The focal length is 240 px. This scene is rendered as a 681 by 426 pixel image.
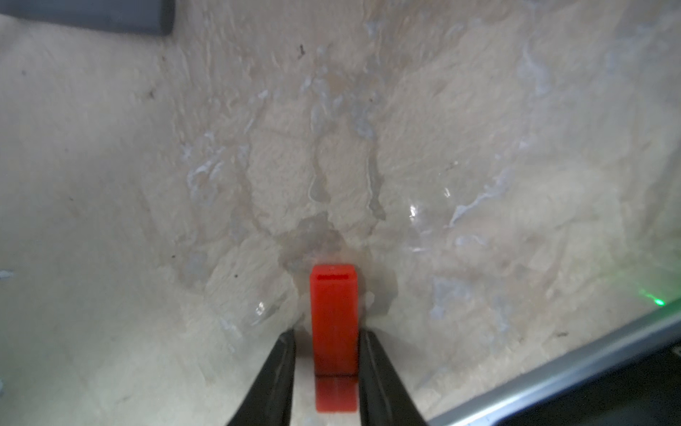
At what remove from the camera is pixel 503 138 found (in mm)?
83

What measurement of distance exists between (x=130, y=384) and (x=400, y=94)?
0.148 metres

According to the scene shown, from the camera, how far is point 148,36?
7.1 centimetres

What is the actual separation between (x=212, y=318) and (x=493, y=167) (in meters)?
0.115

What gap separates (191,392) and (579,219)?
161 millimetres

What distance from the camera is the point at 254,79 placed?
0.076 m

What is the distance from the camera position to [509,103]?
3.18 inches

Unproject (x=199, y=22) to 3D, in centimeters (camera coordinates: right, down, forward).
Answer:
(-4.4, -5.5, 7.1)

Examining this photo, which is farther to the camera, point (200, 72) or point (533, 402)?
point (533, 402)

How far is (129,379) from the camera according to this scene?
0.312 ft

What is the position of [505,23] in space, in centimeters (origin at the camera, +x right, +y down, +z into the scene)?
(5.1, -5.5, 7.6)

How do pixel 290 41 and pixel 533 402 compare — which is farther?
pixel 533 402

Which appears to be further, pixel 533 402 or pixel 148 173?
pixel 533 402

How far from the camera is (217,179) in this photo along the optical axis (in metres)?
0.082

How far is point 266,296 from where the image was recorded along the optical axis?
0.294 ft

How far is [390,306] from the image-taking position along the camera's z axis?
3.62 inches

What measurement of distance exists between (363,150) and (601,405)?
13.1 cm
